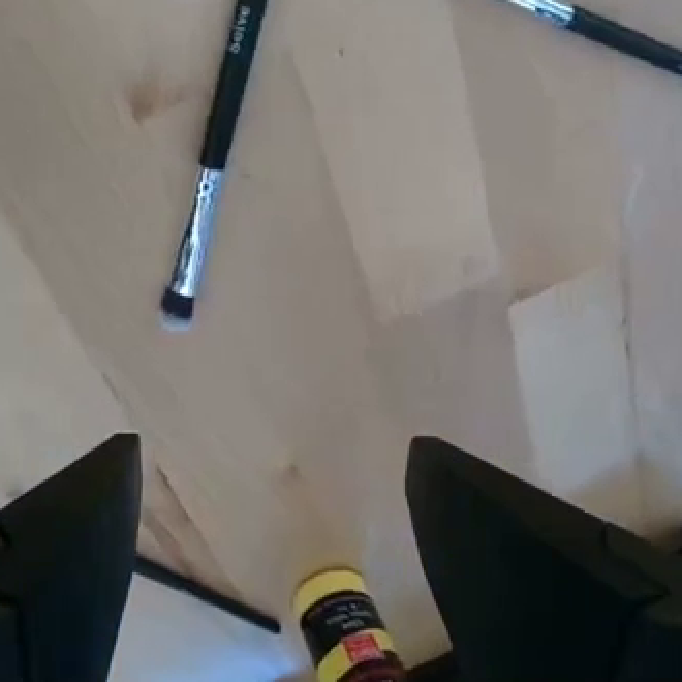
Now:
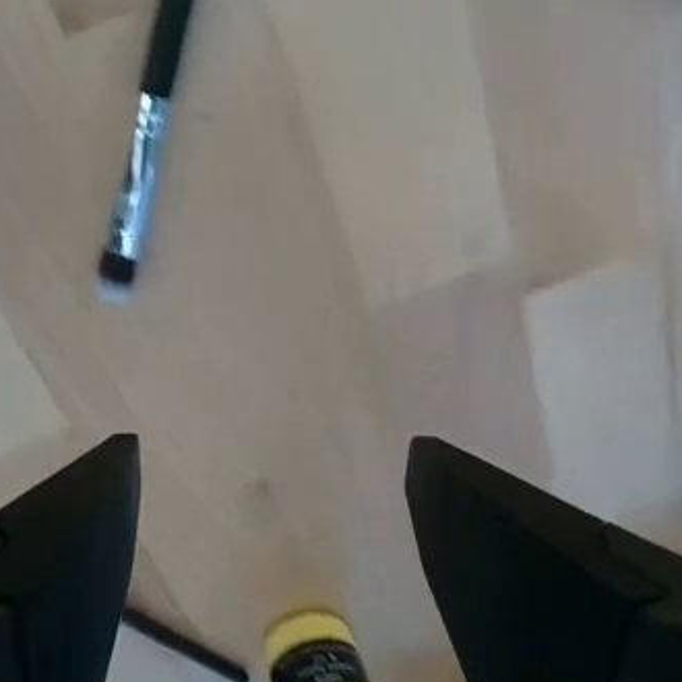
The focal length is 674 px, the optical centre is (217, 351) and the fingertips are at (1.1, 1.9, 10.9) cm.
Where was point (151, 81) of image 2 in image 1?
[209, 154]
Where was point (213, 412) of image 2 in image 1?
[254, 412]
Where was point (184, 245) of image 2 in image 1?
[233, 281]
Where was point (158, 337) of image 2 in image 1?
[210, 356]
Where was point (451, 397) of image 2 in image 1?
[450, 391]
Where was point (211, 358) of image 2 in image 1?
[254, 370]
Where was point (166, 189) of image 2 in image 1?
[219, 237]
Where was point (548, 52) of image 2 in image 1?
[530, 113]
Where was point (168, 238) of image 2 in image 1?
[220, 277]
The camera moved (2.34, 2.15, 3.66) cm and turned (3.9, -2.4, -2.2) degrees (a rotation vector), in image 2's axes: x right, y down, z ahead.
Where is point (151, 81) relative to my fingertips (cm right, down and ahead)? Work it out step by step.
Same point in image 1: (209, 154)
Lens distortion: small
Corrected for the turn = (209, 154) rotated by (-3.9, 2.4, 2.2) degrees = (244, 203)
Shift in y = 203 - 81 = 122 px
Pixels from centre = 203 - 351 = -148 px
Depth = (focal length · move down - pixels from centre · move ahead) / shift = (674 · 2.15 - (-148) · 3.66) / 122 = (1449.1 - (-541.68)) / 122 = 1990.78 / 122 = 16.3 cm
Right of the camera = (x - centre x) · depth / focal length = (151 - 217) · 16.3 / 674 = -1.6 cm
Down from the camera = (y - centre y) · depth / focal length = (81 - 351) · 16.3 / 674 = -6.5 cm
Offset = (right, down, depth) - fingertips = (-1.6, -6.5, 16.3) - (1.1, 1.9, 10.9) = (-2.7, -8.4, 5.4) cm
Between the fingers? no
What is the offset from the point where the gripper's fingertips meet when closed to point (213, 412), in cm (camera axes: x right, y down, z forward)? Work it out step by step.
Same point in image 1: (254, 412)
Lens distortion: small
Corrected for the turn = (254, 412) rotated by (-3.9, 2.4, 2.2) degrees = (280, 461)
Shift in x = 280 - 213 = 67 px
Pixels from centre = 280 - 217 = 63 px
Depth = (focal length · move right - pixels from centre · move ahead) / shift = (674 · 2.34 - 63 · 3.66) / 67 = (1577.16 - 230.58) / 67 = 1346.58 / 67 = 20.1 cm
Right of the camera = (x - centre x) · depth / focal length = (213 - 217) · 20.1 / 674 = -0.1 cm
Down from the camera = (y - centre y) · depth / focal length = (412 - 351) · 20.1 / 674 = 1.8 cm
Offset = (right, down, depth) - fingertips = (-0.1, 1.8, 20.1) - (1.1, 1.9, 10.9) = (-1.2, -0.1, 9.2) cm
Between the fingers? no
